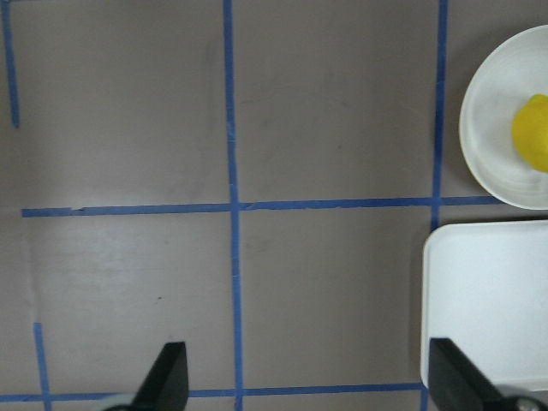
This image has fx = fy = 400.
[INFO] remaining end effector advance to the yellow lemon located at (529,126): 26 cm
[INFO] fingertips to the shallow white plate located at (512,74): 43 cm
[INFO] end effector lateral offset to the yellow lemon located at (529,126): right 25 cm
